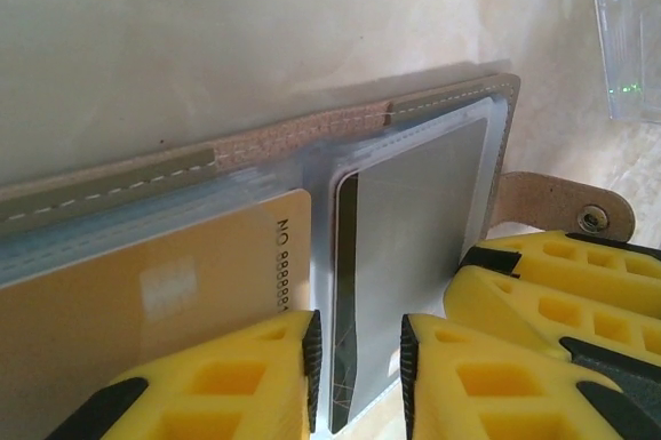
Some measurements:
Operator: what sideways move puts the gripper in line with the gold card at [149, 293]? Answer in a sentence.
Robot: Seen from the wrist camera, the gold card at [149, 293] is offset from the fingertips by 3.3 cm left.
